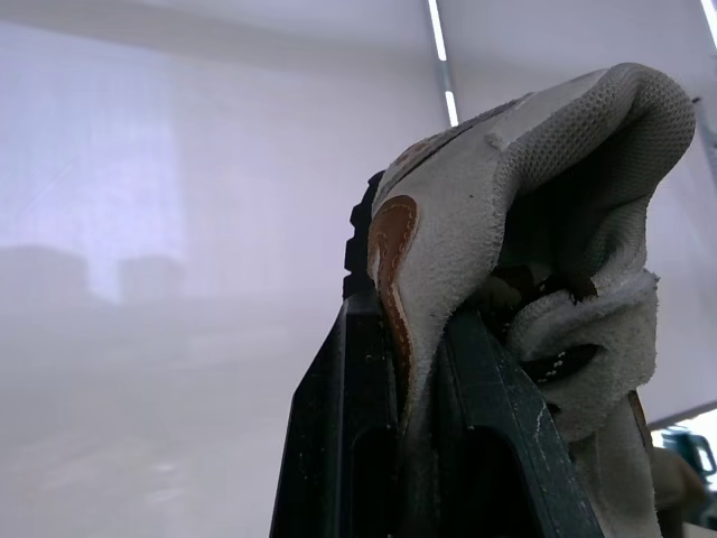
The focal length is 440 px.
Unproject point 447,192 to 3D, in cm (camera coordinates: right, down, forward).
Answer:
(1.5, -1.3, 7.7)

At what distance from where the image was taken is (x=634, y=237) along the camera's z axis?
8.8 centimetres

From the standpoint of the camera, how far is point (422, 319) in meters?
0.070

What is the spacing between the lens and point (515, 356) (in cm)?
8.1

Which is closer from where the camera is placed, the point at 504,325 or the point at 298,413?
the point at 298,413

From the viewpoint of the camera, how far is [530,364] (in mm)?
81

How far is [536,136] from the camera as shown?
0.075m

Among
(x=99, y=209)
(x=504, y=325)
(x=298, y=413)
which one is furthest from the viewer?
(x=99, y=209)

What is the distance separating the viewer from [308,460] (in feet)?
0.192

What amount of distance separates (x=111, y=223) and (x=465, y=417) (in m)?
0.837

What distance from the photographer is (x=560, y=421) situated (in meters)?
0.082

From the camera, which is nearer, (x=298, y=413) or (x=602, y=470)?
(x=298, y=413)

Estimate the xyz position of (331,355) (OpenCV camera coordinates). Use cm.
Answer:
(-0.5, 1.4, 6.8)

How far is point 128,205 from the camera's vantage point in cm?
77.7

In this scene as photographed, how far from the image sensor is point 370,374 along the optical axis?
0.064 metres

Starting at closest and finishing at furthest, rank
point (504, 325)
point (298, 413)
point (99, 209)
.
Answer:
point (298, 413) < point (504, 325) < point (99, 209)

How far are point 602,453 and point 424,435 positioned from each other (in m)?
0.046

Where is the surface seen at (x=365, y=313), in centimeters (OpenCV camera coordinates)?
(0.1, 0.8, 7.5)

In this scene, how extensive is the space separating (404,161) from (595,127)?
37 millimetres

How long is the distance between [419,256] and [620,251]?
0.044m

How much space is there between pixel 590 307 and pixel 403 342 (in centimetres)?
3.6

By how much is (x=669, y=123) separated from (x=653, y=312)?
3.5cm
